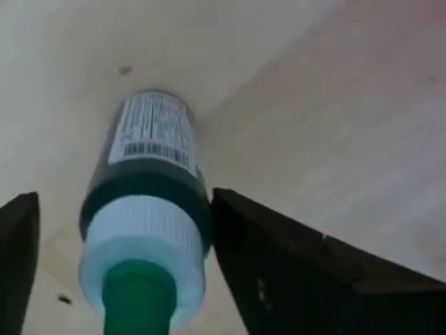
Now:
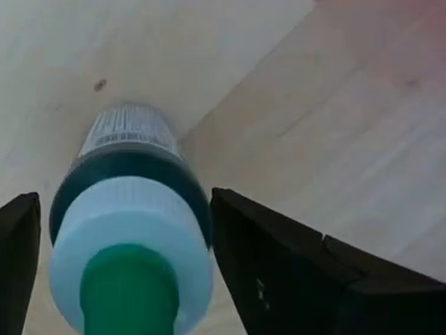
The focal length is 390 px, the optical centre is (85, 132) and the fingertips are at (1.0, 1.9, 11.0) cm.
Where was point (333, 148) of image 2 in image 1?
[342, 138]
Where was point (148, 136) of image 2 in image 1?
[169, 148]
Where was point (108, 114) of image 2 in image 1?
[136, 106]
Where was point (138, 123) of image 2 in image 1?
[163, 126]
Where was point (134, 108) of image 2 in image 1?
[160, 100]
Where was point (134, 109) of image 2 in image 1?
[160, 102]
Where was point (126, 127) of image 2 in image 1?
[152, 134]
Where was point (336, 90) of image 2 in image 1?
[352, 85]
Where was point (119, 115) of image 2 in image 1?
[147, 112]
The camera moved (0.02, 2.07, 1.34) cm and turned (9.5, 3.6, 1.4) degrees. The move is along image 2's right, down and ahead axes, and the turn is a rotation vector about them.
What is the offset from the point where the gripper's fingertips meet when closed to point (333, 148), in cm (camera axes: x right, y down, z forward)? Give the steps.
In image 1: (342, 138)
Lens distortion: small
With the camera's turn undone = (342, 138) rotated by (-9.5, -3.6, -1.4) degrees = (312, 196)
Disparity in y = 196 - 148 = 48 px
Pixels from centre = 196 - 132 = 64 px
Depth = (focal length · move down - pixels from centre · move ahead) / disparity = (390 · 2.07 - 64 · 1.34) / 48 = (807.3 - 85.76) / 48 = 721.54 / 48 = 15.0 cm
Right of the camera ≈ 9.7 cm
Down from the camera ≈ 0.6 cm
From the fingertips = (right, down, depth) - fingertips = (9.7, 0.6, 15.0) - (1.0, 1.9, 11.0) = (8.7, -1.3, 4.0) cm
Would closing now pinch that exact spot? no
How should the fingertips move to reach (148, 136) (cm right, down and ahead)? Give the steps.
In image 1: (169, 148)
Lens distortion: small
With the camera's turn undone = (169, 148) rotated by (-9.5, -3.6, -1.4) degrees = (146, 211)
Disparity in y = 211 - 136 = 75 px
Pixels from centre = 211 - 132 = 79 px
Depth = (focal length · move down - pixels from centre · move ahead) / disparity = (390 · 2.07 - 79 · 1.34) / 75 = (807.3 - 105.86) / 75 = 701.44 / 75 = 9.4 cm
Right of the camera = (x - centre x) · depth / focal length = (148 - 85) · 9.4 / 390 = 1.5 cm
Down from the camera = (y - centre y) · depth / focal length = (136 - 132) · 9.4 / 390 = 0.1 cm
From the fingertips = (right, down, depth) - fingertips = (1.5, 0.1, 9.4) - (1.0, 1.9, 11.0) = (0.5, -1.8, -1.6) cm
Would closing now pinch that exact spot? no
